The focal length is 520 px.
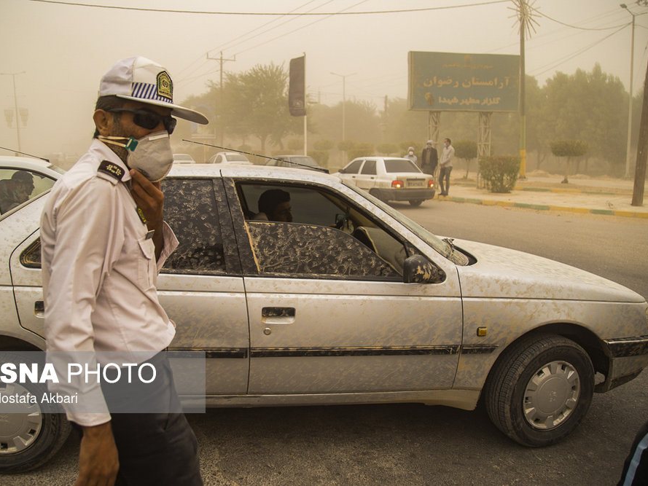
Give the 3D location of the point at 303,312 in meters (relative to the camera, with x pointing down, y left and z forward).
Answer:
(0.35, 0.10, 2.63)

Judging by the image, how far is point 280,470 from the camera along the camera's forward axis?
8.76 ft

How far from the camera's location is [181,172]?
9.37 feet

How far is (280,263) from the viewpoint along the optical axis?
2764mm

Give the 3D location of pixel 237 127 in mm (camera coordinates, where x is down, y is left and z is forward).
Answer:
(-12123, 9137, 54984)

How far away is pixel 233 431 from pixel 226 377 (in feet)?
1.91

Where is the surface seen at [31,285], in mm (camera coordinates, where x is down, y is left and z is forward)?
(207, 1407, 2499)

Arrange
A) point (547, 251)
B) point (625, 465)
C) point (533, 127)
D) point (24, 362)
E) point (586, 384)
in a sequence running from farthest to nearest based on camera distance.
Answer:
1. point (533, 127)
2. point (547, 251)
3. point (586, 384)
4. point (24, 362)
5. point (625, 465)

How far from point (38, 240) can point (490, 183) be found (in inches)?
806

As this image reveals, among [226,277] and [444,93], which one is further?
[444,93]

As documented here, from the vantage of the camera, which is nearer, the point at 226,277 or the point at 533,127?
the point at 226,277

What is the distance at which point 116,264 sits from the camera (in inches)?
56.7

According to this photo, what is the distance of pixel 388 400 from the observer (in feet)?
9.37

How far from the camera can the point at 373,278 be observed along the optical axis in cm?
278

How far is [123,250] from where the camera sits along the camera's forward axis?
1.45 metres

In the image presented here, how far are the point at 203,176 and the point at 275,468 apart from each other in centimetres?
158

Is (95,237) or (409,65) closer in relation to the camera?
(95,237)

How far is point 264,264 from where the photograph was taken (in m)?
2.74

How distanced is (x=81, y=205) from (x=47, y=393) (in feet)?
5.15

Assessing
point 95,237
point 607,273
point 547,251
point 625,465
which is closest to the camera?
point 95,237

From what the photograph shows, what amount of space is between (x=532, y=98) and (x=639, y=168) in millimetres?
43178

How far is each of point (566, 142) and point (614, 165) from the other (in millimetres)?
22240

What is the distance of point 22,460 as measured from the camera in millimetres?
2551
